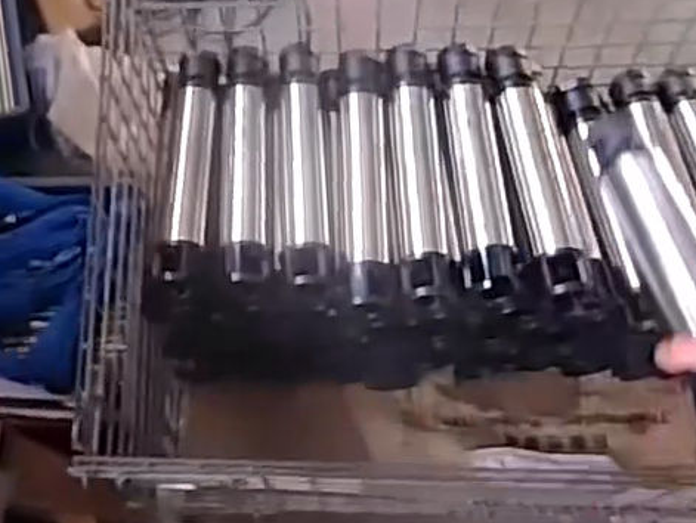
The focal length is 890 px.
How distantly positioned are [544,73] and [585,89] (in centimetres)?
6.2

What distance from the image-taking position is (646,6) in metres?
1.219

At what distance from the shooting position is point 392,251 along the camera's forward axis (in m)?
1.051

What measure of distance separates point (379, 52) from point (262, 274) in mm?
356

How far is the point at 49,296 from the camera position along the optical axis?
145.2cm

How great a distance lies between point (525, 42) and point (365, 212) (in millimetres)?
328

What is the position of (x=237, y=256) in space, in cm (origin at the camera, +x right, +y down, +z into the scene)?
(-13.1, -0.6, 103.5)

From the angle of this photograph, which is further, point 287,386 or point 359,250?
point 287,386

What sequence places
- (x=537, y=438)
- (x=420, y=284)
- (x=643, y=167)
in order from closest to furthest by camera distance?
(x=643, y=167), (x=420, y=284), (x=537, y=438)

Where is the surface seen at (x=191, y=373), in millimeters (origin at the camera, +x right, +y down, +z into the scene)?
(-239, 170, 1336)

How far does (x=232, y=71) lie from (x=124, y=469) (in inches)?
22.86

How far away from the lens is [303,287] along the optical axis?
3.400 feet

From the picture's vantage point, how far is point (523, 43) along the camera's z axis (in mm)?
1189

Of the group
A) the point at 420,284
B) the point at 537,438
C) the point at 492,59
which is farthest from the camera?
the point at 537,438

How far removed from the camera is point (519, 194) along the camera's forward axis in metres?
1.093

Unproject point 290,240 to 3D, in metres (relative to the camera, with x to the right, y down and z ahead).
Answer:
(-0.070, -0.025, 1.065)

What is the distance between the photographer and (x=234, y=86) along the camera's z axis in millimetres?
1180

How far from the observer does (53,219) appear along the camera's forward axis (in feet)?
4.683

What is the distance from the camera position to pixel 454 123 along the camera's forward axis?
1139 millimetres

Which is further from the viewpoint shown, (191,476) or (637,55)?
(637,55)

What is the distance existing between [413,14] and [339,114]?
16.6 cm

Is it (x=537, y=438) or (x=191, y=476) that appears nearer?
(x=191, y=476)

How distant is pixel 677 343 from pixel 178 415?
85.5cm
